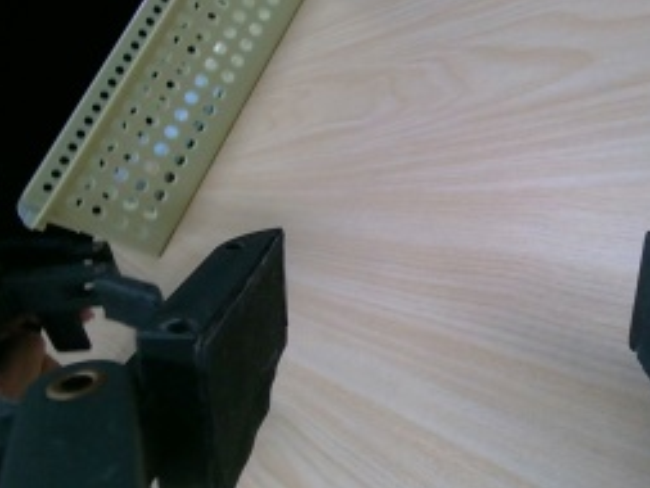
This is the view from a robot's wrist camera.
How far does the point at (635, 165) lie from the point of view of this shot in cm? Roughly is fine. 14 cm.
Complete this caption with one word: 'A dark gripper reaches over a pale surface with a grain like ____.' Wood
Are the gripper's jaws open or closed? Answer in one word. Open
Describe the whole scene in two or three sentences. A dark gripper is seen from close up above a pale, wood-grained surface, with one jaw at the lower left and the edge of another at the right. In the upper left is a yellowish object with rows of round holes. Beyond it, the top left corner is almost black, and the surface between the jaws is bare.
Taking depth into account, what's the distance between the point at pixel (170, 96) and the point at (594, 193) in cm? Roughly is fine. 34 cm.
